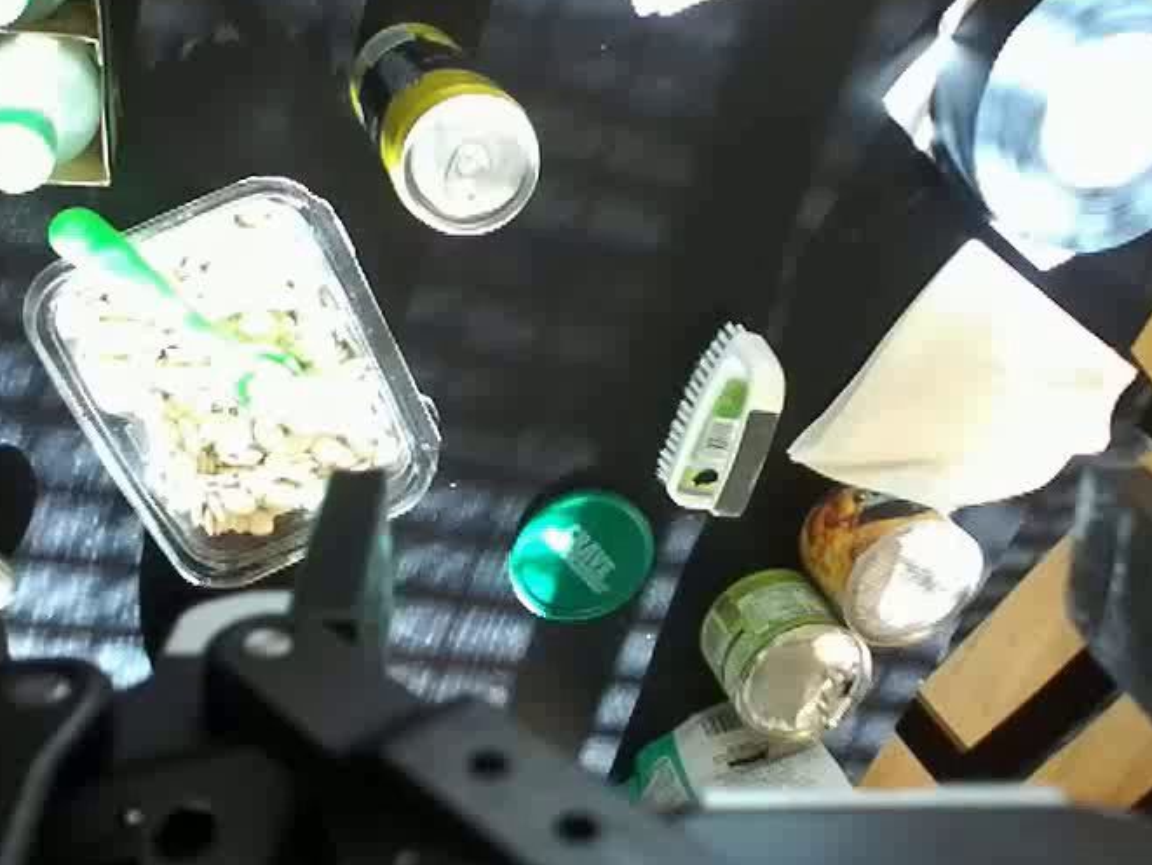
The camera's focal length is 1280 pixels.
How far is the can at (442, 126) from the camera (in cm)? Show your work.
Real size ≈ 5.3 cm
Edges: (383, 158), (506, 93)
Size in pixels = √((506 - 383)² + (158 - 93)²) = 139 px
Depth = focal length × real size / size in pixels = 1280 × 5.3 / 139 = 48.8 cm
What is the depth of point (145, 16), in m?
0.582
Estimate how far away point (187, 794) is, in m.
0.112
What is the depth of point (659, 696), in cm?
80.7
